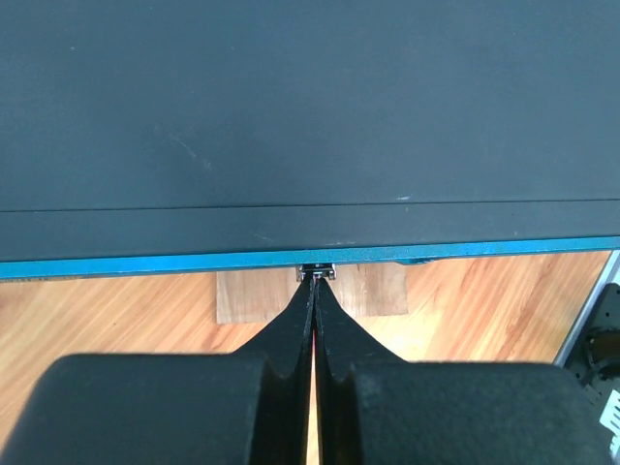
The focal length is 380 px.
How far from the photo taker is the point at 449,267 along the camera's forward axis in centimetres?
48.7

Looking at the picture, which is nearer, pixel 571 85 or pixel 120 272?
pixel 120 272

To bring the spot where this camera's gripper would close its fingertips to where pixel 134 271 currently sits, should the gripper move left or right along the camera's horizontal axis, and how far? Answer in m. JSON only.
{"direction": "left", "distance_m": 0.058}

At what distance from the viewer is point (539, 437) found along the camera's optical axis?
3.0 cm

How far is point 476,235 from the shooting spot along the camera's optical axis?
145mm

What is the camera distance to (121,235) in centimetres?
11.9

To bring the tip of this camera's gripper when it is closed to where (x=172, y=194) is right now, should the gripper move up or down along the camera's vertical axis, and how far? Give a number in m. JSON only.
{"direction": "up", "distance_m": 0.034}

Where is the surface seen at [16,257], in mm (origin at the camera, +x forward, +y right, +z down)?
(112, -90, 7)

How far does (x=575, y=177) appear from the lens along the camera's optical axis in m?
0.160

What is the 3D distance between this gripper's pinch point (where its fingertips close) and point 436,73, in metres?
0.100

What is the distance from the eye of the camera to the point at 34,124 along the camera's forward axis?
11.8 cm

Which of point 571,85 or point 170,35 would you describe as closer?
point 170,35

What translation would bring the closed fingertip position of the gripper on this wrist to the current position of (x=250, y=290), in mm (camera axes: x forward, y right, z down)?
(265, -71, 39)

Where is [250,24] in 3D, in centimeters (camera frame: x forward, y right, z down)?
(13.8, -2.4, -7.8)

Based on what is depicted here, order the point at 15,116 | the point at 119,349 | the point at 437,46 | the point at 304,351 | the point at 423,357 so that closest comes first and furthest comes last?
the point at 304,351 < the point at 15,116 < the point at 437,46 < the point at 119,349 < the point at 423,357

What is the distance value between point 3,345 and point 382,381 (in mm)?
462

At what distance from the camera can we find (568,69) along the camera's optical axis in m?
0.168

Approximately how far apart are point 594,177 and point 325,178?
0.120m

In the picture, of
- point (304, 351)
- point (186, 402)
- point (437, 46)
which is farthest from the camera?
point (437, 46)

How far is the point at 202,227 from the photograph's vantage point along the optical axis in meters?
0.124

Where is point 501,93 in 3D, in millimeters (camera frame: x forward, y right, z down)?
(158, 78, -60)

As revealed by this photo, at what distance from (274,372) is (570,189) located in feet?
0.541

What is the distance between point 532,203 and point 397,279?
311mm

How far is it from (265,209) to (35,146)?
7.4 centimetres

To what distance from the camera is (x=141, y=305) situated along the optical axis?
39.7 cm

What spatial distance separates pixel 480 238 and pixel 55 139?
0.497ft
